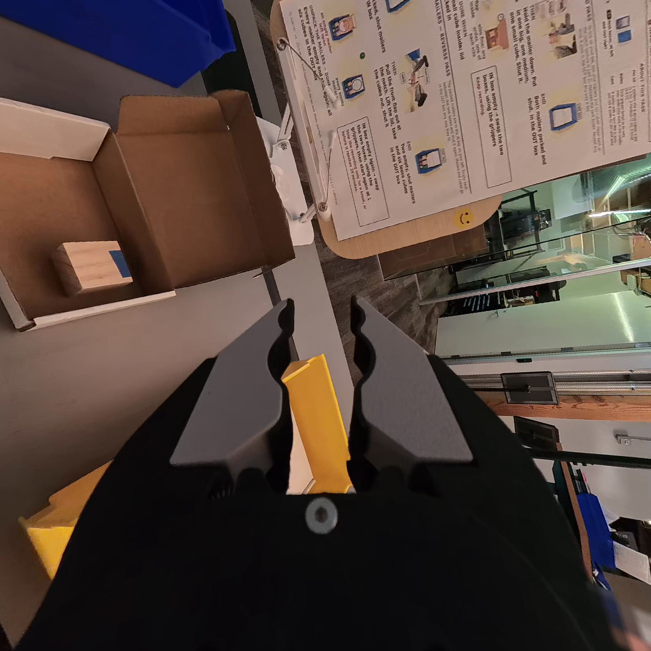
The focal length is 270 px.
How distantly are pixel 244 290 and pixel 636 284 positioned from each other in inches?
263.78

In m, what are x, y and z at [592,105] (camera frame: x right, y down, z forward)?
(0.303, -0.249, 0.309)

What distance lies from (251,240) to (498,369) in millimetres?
4228

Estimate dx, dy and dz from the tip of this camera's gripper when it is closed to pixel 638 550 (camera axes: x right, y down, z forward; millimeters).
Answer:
(1621, 1180, 1261)

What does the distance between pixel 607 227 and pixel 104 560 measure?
19.782 feet

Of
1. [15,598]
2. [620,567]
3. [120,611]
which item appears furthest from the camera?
[620,567]

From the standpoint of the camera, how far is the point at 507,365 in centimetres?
361.5

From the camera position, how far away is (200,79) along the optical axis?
394 mm

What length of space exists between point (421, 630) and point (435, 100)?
0.438 metres

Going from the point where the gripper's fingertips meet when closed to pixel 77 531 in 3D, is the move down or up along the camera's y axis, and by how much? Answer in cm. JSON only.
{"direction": "down", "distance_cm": 5.2}

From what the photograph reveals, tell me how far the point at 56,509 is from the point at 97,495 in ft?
0.694

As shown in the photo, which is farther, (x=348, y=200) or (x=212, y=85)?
(x=212, y=85)

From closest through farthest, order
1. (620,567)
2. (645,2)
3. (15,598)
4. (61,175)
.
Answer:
(15,598) → (61,175) → (645,2) → (620,567)

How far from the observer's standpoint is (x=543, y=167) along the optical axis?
32.4 centimetres

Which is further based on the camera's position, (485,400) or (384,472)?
(485,400)

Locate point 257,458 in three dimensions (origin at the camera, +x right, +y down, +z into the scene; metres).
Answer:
(-0.017, 0.033, 0.068)

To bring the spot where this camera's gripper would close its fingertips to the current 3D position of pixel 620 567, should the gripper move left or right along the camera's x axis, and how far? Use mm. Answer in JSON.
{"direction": "right", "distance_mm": 1557}

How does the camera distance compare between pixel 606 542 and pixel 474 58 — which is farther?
pixel 606 542

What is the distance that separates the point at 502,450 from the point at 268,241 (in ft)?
0.931

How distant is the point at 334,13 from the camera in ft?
1.061

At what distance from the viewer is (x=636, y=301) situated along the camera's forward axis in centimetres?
337.7

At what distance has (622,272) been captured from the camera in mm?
4889

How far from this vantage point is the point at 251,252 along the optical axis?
0.991 ft

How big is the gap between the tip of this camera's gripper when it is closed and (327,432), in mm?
316

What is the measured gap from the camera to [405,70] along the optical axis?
323 millimetres

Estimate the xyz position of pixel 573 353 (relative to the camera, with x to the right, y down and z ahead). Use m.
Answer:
(2.949, 0.329, 3.252)

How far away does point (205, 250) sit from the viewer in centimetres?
28.3
